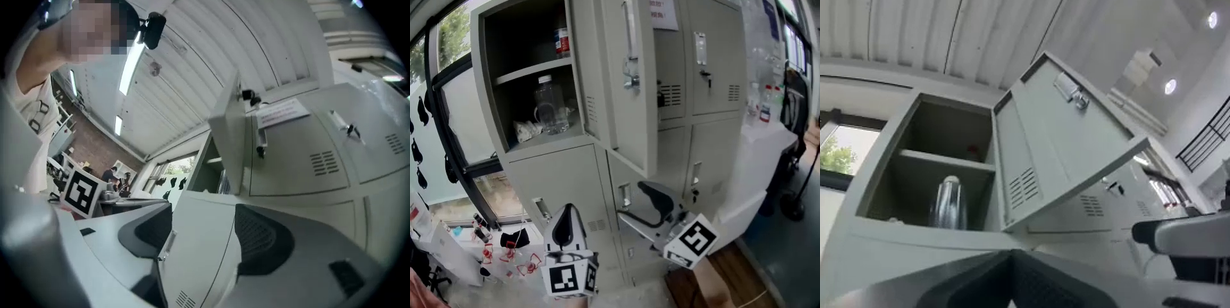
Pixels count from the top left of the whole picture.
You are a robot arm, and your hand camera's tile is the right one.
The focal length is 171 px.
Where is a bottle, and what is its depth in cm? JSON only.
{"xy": [949, 203], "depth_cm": 35.6}
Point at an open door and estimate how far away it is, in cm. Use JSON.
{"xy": [1059, 146], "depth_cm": 27.7}
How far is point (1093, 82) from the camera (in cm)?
134.2
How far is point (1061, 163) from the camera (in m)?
0.255
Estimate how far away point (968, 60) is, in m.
1.331
